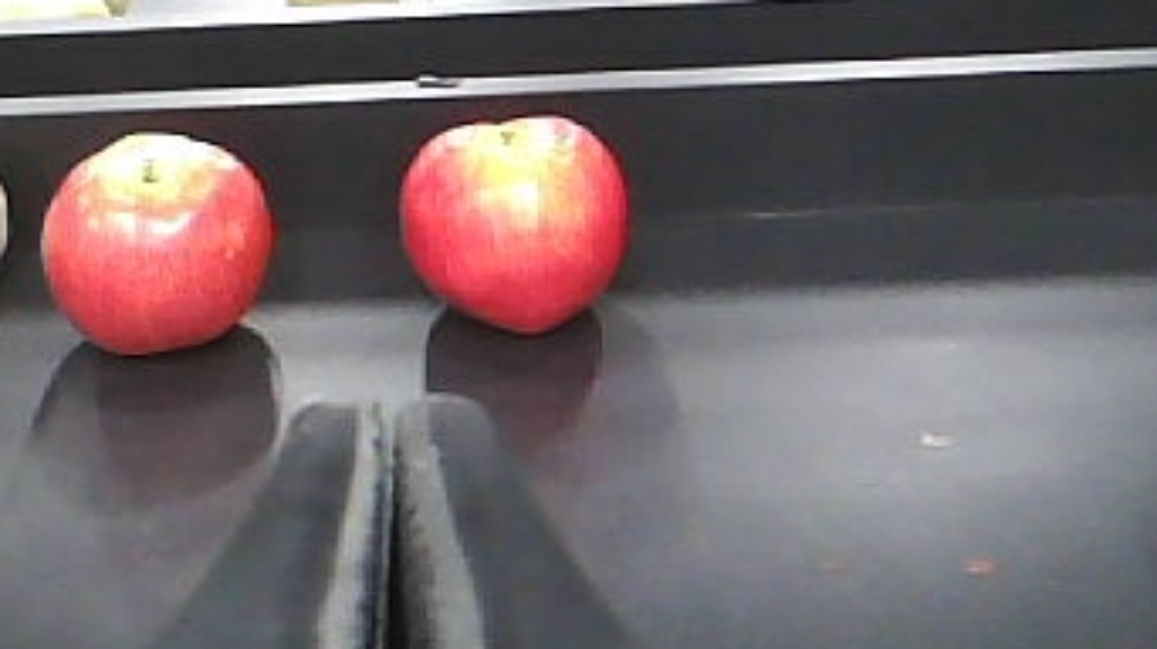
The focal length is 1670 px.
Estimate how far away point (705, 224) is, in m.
0.818
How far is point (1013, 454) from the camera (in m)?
0.617
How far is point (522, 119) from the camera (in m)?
0.746
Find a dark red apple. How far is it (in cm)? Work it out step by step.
Position in the image: (157, 234)
Edges: (42, 243), (272, 243)
Size in the image = 272 − 42 = 230 px
Actual size ≈ 9.7 cm
Distance from the camera = focal length × actual size ÷ size in the image = 1670 × 9.7 ÷ 230 = 70.4 cm
